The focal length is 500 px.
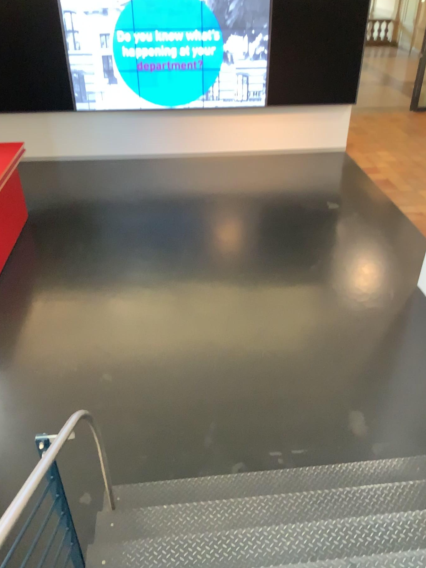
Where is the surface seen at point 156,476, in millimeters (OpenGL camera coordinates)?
(-381, -1297, -3409)

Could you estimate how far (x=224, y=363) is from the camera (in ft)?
14.7

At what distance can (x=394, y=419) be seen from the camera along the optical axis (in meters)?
3.88

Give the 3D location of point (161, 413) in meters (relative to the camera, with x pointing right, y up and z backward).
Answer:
(-0.41, -1.02, -3.99)

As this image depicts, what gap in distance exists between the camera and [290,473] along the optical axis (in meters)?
3.37

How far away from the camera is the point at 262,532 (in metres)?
2.69

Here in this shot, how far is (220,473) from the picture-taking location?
3420mm

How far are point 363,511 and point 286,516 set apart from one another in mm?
439

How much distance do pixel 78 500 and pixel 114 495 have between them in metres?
0.24

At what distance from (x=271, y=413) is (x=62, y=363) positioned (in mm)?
1867

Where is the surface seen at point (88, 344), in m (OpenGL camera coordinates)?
(-1.15, -0.56, -4.64)

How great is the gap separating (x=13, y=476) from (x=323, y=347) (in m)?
2.76

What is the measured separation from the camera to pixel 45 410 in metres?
3.96

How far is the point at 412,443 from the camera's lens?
3.62 meters

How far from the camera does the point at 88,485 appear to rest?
3.37m

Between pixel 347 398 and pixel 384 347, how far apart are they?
80 centimetres

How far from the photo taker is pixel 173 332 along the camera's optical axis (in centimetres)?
481

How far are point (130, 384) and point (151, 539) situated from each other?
1.68 m
